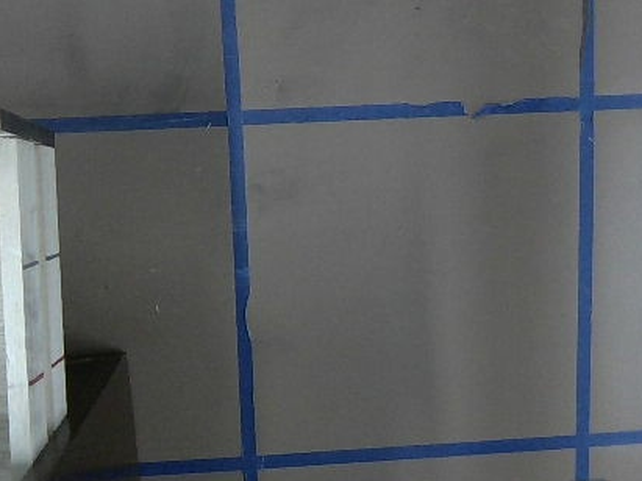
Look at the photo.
[INFO] the point at (x=466, y=473) observed depth: 52 cm
[INFO] the point at (x=391, y=475) observed depth: 52 cm
[INFO] the point at (x=524, y=91) observed depth: 49 cm
